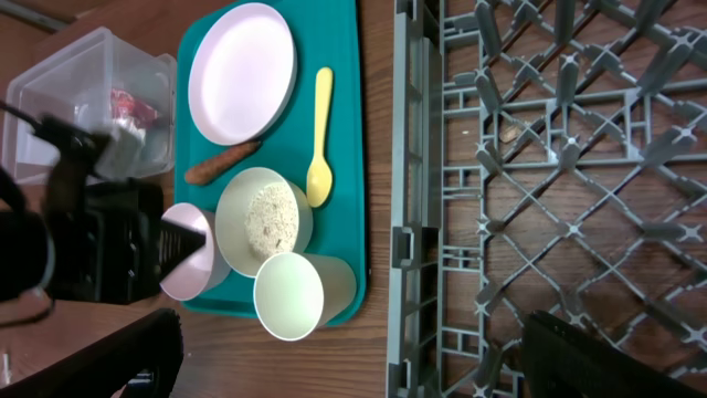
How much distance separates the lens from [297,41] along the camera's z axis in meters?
0.440

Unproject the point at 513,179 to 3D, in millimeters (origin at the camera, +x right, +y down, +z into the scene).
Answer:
(136, -15, 298)

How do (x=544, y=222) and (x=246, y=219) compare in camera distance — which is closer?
(x=544, y=222)

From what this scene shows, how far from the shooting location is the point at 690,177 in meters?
0.246

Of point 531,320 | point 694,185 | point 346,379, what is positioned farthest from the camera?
point 346,379

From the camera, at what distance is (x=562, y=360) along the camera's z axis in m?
0.077

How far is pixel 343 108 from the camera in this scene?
39.8 centimetres

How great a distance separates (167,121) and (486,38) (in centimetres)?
46.9

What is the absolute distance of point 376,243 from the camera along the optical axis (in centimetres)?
37.0

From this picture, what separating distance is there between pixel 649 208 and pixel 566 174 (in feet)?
0.193

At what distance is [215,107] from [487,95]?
0.367 metres

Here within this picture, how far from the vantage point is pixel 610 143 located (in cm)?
27.2

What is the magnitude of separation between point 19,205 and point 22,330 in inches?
28.89

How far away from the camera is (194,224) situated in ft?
1.401

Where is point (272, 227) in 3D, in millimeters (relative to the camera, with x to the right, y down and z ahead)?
(-90, 34, 413)

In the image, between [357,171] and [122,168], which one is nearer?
[122,168]

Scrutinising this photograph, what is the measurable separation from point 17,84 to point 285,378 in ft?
2.184

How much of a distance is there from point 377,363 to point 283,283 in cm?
12.8

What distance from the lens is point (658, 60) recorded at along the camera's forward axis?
21.7 centimetres

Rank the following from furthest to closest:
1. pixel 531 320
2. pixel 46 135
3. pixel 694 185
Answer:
pixel 46 135
pixel 694 185
pixel 531 320

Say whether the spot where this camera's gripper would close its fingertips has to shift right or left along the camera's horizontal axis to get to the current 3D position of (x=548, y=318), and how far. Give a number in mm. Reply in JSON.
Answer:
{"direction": "right", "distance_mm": 48}

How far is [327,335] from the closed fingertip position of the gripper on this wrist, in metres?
0.319

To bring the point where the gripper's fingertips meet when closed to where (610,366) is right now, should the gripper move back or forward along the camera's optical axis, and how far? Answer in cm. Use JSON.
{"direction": "back", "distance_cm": 3.0}

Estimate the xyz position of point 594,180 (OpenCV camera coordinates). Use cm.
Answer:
(19.0, -1.3, 27.6)

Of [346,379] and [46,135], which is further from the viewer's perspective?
[346,379]

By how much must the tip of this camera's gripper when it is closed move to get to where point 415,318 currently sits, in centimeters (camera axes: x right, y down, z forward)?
(5.0, 5.8, 17.7)

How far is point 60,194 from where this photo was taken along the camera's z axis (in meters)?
0.262
